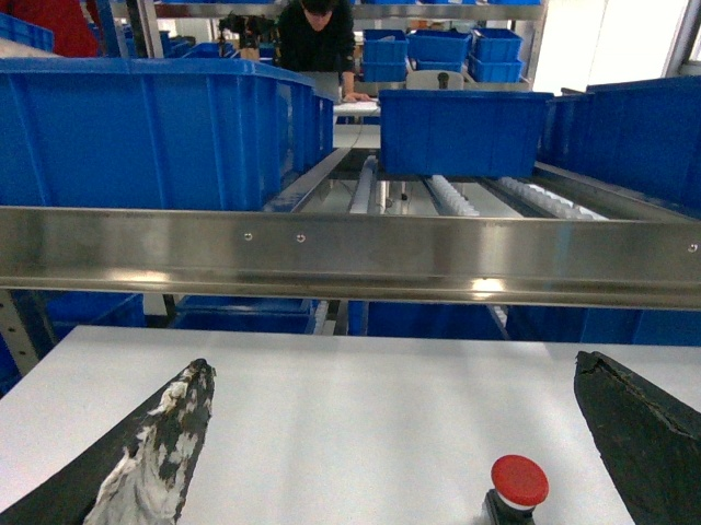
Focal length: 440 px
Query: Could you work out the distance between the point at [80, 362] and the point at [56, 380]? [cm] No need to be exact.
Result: 3
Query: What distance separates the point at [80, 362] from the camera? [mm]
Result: 518
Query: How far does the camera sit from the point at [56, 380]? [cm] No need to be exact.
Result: 49
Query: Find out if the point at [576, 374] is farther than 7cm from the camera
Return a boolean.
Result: true
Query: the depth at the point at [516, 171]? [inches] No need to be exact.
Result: 36
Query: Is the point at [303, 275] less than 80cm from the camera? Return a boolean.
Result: true
